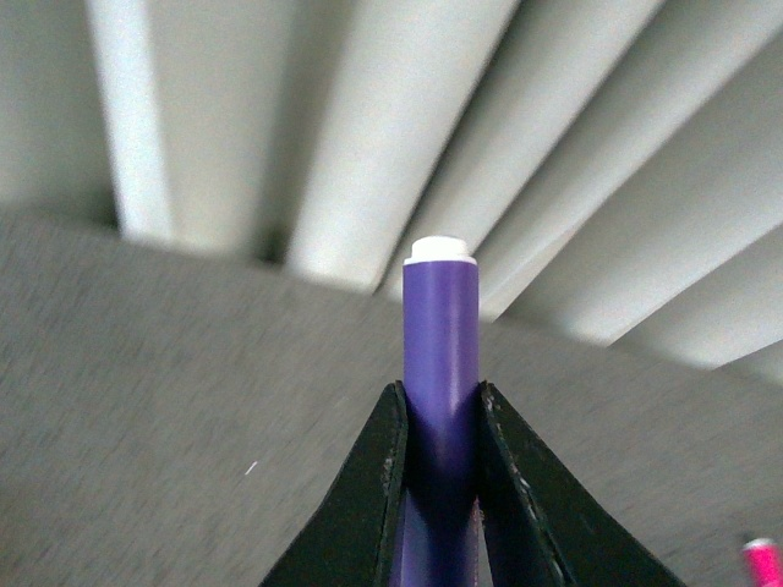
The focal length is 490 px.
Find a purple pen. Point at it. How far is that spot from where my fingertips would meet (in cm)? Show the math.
Where the fingertips would meet: at (434, 403), depth ≈ 10.2 cm
Purple pen: at (441, 344), depth ≈ 9.1 cm
Forward = object depth - fingertip depth = 9.1 - 10.2 = -1.1 cm
Right of the fingertips ≈ 0.0 cm
Down from the fingertips ≈ -1.3 cm
Total distance = sqrt(forward^2 + right^2 + down^2) = sqrt((-1.1)^2 + 0.0^2 + (-1.3)^2) = 1.7 cm
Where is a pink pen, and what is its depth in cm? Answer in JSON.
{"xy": [761, 564], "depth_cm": 35.5}
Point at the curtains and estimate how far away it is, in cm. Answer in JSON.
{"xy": [368, 110], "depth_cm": 26.4}
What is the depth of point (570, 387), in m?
0.39
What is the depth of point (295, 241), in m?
0.38
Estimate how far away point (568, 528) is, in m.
0.06
